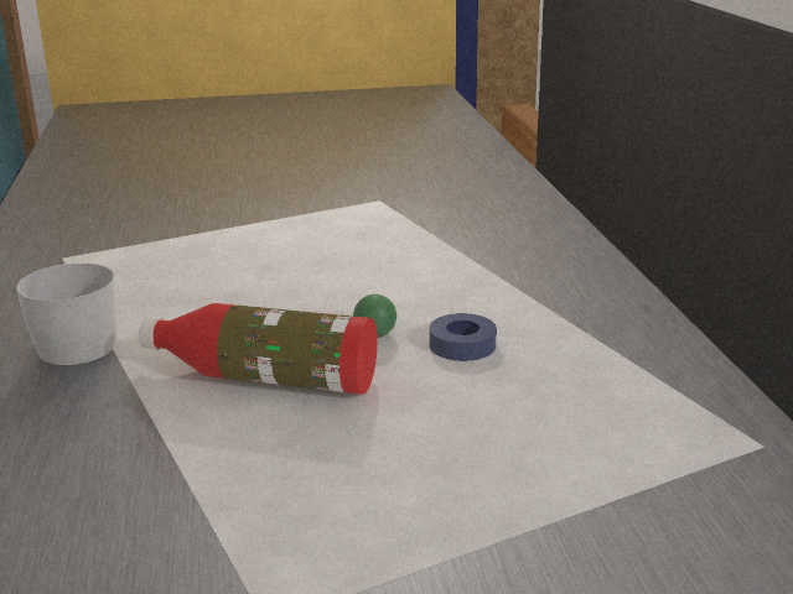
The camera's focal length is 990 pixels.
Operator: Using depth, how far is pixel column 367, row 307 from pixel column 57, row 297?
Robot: roughly 31cm
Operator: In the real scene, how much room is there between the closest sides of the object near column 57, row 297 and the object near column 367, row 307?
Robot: roughly 23cm
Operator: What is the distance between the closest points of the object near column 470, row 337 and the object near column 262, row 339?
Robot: roughly 6cm
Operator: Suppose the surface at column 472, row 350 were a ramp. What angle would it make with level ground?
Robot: roughly 90 degrees
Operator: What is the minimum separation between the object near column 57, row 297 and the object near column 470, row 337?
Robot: roughly 30cm
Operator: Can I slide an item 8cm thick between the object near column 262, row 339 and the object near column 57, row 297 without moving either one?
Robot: no
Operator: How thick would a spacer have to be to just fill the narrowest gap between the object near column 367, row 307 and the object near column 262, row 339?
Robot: roughly 5cm
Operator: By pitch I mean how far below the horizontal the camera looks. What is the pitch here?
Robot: roughly 25 degrees
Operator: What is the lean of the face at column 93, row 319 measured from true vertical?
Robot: roughly 5 degrees
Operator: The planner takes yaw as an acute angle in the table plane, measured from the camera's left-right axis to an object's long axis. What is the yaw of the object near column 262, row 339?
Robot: roughly 14 degrees
